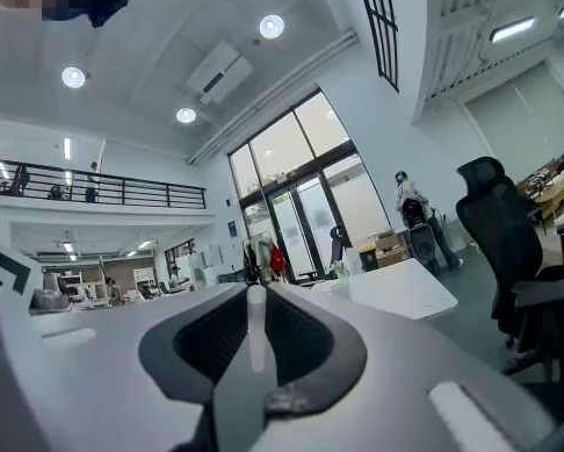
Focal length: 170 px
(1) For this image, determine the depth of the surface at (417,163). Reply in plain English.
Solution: The estimated depth of the surface at (417,163) from the camera is 2.465 meters.
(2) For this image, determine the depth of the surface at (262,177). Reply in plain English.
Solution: The estimated depth of the surface at (262,177) from the camera is 4.318 meters.
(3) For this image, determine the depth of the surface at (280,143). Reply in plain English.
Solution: The estimated depth of the surface at (280,143) from the camera is 3.970 meters.
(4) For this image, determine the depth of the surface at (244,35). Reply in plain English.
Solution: The estimated depth of the surface at (244,35) from the camera is 2.207 meters.
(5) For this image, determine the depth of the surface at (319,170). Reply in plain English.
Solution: The estimated depth of the surface at (319,170) from the camera is 3.599 meters.
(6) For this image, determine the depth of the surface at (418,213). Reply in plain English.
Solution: The estimated depth of the surface at (418,213) from the camera is 1.904 meters.
